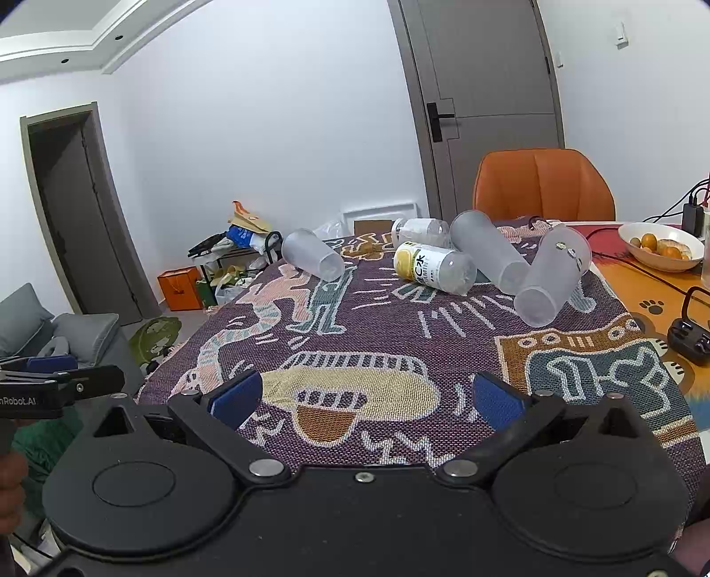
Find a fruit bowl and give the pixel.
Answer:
(661, 247)

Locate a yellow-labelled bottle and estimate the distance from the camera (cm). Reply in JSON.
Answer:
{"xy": [432, 267], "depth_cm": 46.0}

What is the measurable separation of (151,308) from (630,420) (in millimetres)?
3195

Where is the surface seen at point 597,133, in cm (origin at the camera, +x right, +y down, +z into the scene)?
(107.8, -74.0, 110.7)

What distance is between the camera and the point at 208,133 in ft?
6.30

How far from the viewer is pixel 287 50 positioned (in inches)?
62.61

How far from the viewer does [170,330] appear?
88.40 inches

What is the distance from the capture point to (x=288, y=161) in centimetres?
194.1

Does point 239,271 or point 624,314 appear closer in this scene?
point 624,314

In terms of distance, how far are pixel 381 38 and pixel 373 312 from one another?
5.889 ft

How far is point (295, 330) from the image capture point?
1.536 feet

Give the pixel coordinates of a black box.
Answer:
(690,337)

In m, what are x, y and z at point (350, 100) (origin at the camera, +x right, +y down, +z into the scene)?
(-0.075, -1.129, 1.695)

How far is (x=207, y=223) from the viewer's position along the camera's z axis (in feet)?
7.41

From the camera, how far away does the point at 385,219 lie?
194.5 centimetres

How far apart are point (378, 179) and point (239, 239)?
950 millimetres

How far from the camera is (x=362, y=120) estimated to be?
174.1cm

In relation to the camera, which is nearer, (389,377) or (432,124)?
(389,377)

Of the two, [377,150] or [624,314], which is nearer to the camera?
[624,314]

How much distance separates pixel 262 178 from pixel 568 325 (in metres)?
2.07
